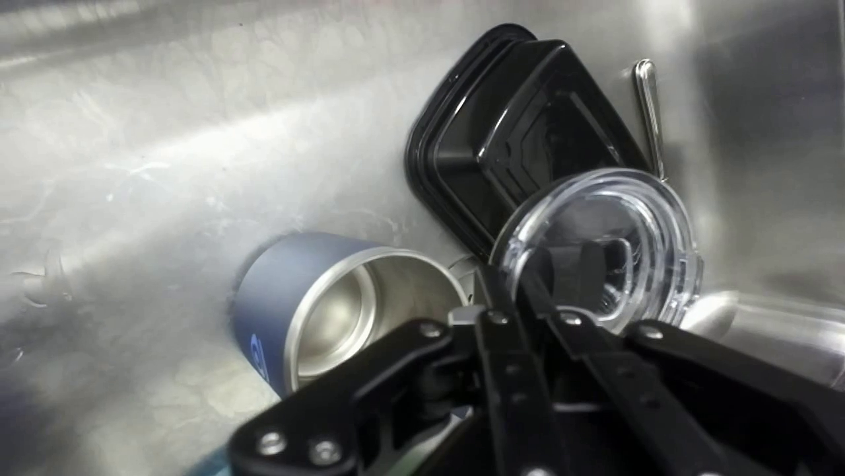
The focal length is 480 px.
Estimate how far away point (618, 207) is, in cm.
18.8
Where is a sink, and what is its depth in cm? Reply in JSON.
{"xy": [146, 164], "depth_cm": 23.9}
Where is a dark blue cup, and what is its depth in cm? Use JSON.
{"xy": [270, 284], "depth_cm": 22.9}
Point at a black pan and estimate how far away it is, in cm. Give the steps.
Position in the image: (548, 119)
Endpoints: (418, 198), (596, 84)
Span in pixels = sqrt((596 - 418)^2 + (198 - 84)^2) = 211 px
Physical span: about 14.1 cm
Distance from the camera = focal length * physical span / span in pixels = 480 * 14.1 / 211 = 32.1 cm
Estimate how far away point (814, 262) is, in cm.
40.6
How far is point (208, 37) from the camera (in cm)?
24.7
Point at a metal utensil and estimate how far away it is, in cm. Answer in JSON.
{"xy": [648, 106], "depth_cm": 42.6}
